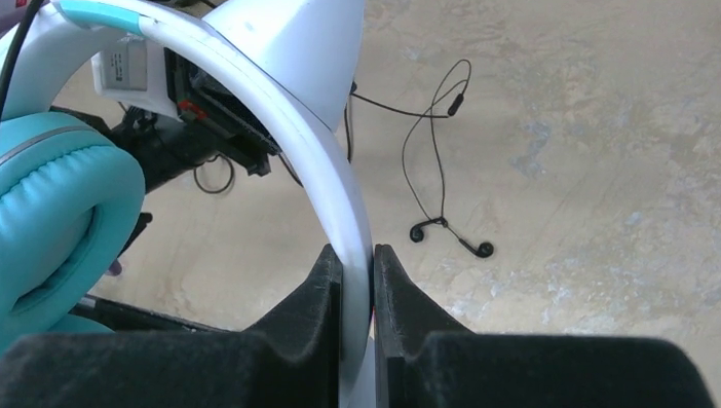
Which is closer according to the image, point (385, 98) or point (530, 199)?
point (530, 199)

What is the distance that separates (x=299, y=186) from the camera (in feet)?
1.76

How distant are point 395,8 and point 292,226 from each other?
278mm

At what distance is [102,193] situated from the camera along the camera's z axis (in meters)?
0.14

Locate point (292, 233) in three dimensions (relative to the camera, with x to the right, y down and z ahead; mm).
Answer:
(-82, 36, 539)

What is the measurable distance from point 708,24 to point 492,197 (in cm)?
25.2

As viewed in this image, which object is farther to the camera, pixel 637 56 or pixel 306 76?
pixel 637 56

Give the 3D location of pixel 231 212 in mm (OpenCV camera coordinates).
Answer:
(-163, 10, 566)

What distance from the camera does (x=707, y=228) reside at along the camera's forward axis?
406mm

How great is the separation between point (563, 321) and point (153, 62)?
424mm

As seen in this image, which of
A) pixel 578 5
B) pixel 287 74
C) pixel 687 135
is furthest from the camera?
pixel 578 5

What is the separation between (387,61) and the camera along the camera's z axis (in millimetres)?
505

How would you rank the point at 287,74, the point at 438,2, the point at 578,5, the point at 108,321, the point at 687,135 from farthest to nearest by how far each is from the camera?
1. the point at 108,321
2. the point at 438,2
3. the point at 578,5
4. the point at 687,135
5. the point at 287,74

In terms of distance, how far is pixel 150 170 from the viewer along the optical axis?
0.33 metres

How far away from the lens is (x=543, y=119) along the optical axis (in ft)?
1.48

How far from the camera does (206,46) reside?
118 mm

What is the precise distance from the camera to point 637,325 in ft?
1.39

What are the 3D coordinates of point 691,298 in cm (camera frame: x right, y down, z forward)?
(31.0, 8.8, 40.9)

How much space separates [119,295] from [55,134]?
0.57m

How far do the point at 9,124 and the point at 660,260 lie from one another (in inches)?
19.26

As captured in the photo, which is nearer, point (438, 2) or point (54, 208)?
point (54, 208)

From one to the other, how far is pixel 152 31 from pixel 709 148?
0.47 m

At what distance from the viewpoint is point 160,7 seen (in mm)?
119
